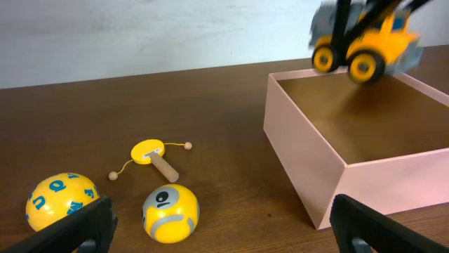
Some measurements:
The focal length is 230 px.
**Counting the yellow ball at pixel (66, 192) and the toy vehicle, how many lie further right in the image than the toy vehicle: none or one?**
none

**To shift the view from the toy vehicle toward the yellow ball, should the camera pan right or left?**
left

